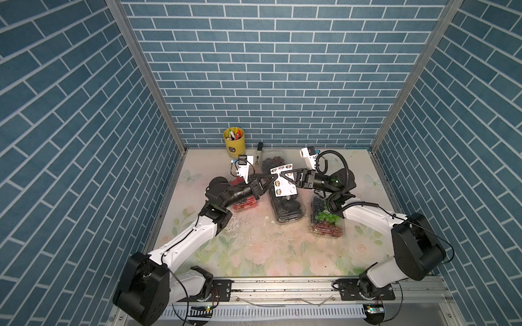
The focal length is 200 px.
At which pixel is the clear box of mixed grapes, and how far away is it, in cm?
(322, 222), 87.7 cm
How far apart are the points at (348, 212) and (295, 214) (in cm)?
28.2
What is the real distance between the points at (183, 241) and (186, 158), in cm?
79.5
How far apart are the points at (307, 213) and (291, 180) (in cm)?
29.7
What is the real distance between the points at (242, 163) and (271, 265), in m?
0.461
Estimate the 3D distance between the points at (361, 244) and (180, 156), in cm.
111.2
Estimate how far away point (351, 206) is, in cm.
60.7
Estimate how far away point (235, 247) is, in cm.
85.8
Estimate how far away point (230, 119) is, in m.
1.114
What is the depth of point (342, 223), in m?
0.877
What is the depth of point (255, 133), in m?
1.184
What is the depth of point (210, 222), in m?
0.567
